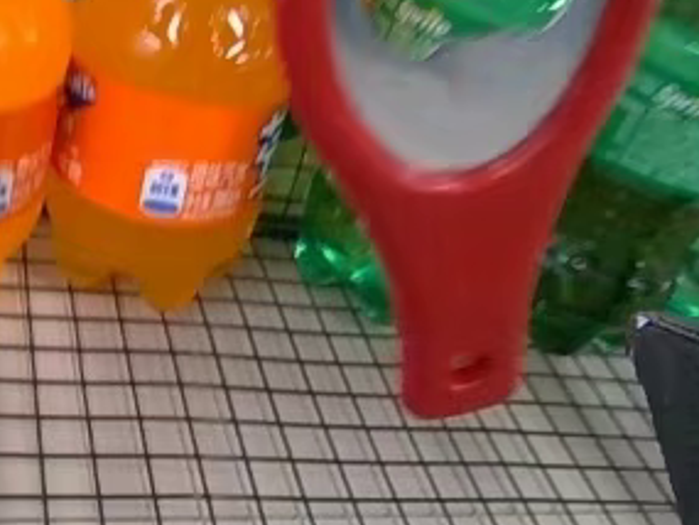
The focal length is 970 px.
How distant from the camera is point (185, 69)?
23.9 centimetres

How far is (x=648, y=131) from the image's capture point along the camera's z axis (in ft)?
0.942

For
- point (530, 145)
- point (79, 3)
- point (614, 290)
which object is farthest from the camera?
point (614, 290)

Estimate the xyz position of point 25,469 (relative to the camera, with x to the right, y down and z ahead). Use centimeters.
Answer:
(-7.6, 4.9, 21.9)

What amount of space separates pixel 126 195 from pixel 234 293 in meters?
0.067

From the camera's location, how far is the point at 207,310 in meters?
0.299

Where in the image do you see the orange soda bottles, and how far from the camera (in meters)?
(40, 6), 0.219 meters

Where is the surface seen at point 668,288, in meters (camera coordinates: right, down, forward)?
(0.100, 0.008, 0.325)

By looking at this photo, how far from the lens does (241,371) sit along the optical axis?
0.279 metres

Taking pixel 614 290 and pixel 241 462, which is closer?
pixel 241 462

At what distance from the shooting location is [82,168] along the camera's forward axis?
0.845ft

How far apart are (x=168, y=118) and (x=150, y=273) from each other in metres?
0.053

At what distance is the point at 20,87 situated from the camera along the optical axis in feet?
0.730

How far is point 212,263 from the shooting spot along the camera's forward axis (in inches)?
11.10

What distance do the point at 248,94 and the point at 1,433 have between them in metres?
0.105

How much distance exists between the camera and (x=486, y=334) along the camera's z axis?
0.146m

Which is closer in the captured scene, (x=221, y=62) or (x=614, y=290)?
(x=221, y=62)

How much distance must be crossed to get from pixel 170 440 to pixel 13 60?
10.2 centimetres
